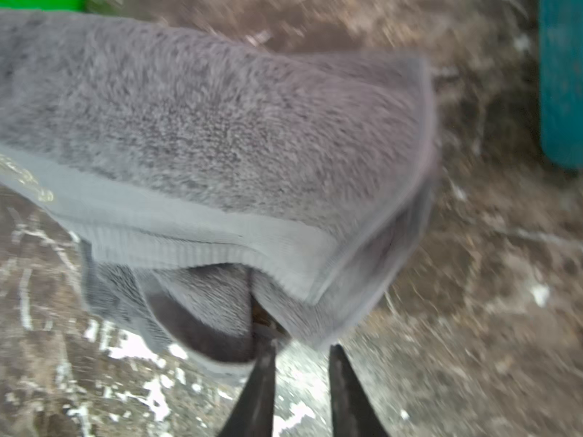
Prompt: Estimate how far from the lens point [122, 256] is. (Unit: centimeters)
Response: 15.7 centimeters or so.

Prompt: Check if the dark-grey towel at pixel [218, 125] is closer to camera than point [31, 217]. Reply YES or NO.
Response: YES

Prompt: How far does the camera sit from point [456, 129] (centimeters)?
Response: Somewhere near 17.7 centimeters.

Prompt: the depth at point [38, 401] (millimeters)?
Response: Point [38, 401] sits about 318 millimeters away.

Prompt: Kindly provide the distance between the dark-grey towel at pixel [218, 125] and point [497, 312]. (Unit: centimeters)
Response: That's roughly 20.6 centimeters.

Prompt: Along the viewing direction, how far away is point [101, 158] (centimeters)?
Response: Roughly 12.5 centimeters from the viewpoint.

